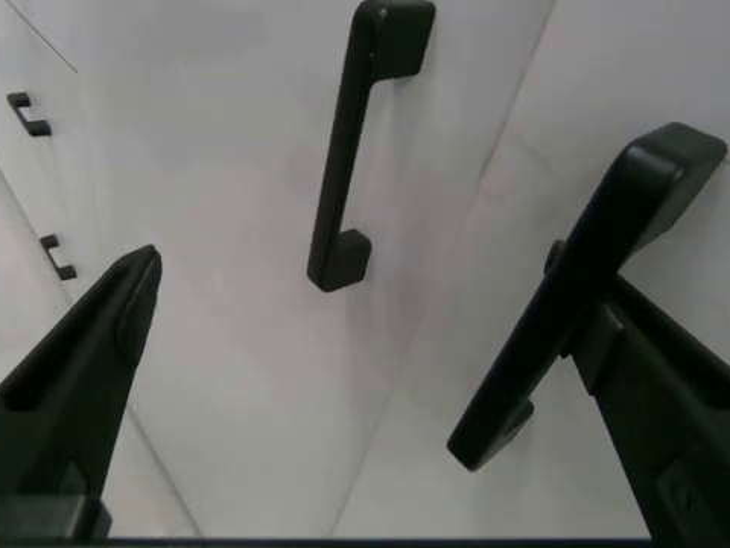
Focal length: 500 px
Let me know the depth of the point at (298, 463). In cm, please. The depth is 27.5 cm.
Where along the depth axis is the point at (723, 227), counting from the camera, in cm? 10.3 cm, roughly.
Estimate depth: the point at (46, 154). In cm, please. Its depth is about 59.4 cm.
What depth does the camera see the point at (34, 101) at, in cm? About 56.8 cm.
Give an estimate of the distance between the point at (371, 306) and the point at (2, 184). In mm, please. Estimated: 1262 mm.
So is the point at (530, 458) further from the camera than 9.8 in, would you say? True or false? False.
